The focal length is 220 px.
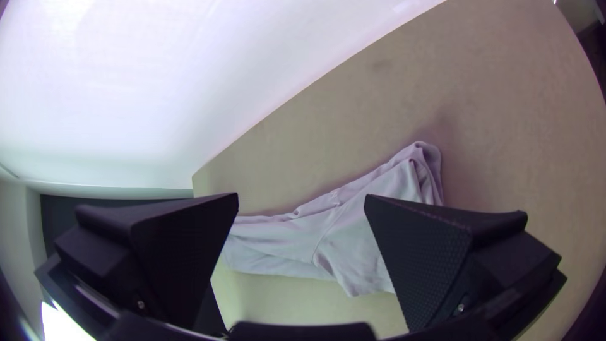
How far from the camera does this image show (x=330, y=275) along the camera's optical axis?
0.307 meters

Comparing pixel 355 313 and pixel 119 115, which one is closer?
pixel 355 313

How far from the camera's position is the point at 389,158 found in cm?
26.7

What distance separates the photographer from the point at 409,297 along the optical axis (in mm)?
62

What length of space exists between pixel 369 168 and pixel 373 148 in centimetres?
2.8

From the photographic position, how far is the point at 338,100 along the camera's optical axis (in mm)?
331

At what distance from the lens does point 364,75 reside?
0.975 feet

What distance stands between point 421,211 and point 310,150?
0.309 m

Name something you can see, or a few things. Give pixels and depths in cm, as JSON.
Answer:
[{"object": "shirt", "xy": [354, 233], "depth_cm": 29.5}]

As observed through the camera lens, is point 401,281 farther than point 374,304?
No

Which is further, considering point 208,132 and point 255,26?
point 208,132

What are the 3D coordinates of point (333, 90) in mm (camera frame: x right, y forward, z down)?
(51, 338, -86)

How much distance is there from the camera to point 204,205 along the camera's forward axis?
0.076m

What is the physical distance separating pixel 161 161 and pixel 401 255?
0.800 m

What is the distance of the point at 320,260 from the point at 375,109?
10.03 inches

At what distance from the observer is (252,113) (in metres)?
0.489

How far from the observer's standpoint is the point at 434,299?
4.7cm

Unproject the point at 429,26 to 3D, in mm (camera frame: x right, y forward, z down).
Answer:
(170, 220, -157)
